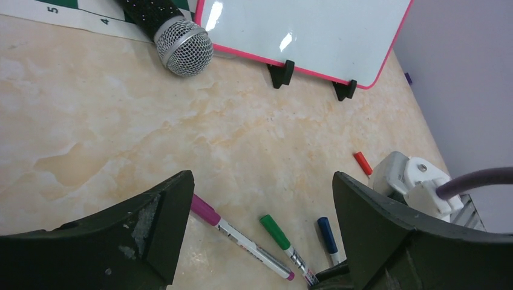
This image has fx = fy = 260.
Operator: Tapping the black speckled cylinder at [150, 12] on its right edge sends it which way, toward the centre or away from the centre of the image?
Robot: away from the centre
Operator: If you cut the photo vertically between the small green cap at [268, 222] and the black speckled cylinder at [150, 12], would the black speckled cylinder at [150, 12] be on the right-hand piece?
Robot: no
